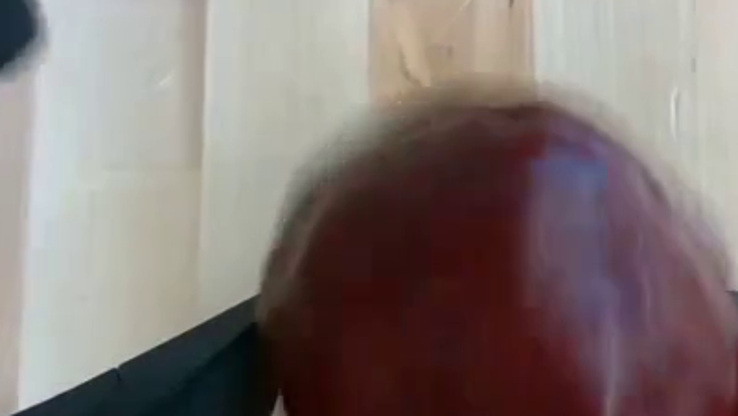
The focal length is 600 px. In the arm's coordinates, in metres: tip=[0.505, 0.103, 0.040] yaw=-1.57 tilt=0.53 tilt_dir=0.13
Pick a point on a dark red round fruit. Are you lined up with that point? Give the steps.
Dark red round fruit: at (503, 319)
Spot straight below the gripper: (516, 329)
Gap right in the image ≈ -0.002 m
Gap up in the image ≈ 0.001 m
Image right, in the arm's axes = (cos(yaw), sin(yaw)) = (cos(-1.57), sin(-1.57)) = (0.001, -1.000)
Image up, in the arm's axes = (-sin(yaw), cos(yaw)) = (1.000, 0.001)
Move = gap right × image right + gap up × image up = -0.002 × (0.001, -1.000) + 0.001 × (1.000, 0.001) = (0.001, 0.002) m
New position = tip + move = (0.505, 0.103) + (0.001, 0.002) = (0.506, 0.105) m
Distance to move = √(0.001² + 0.002²) = 0.002 m
Lined up (within 0.02 m)? 0.002 < 0.02, so yes
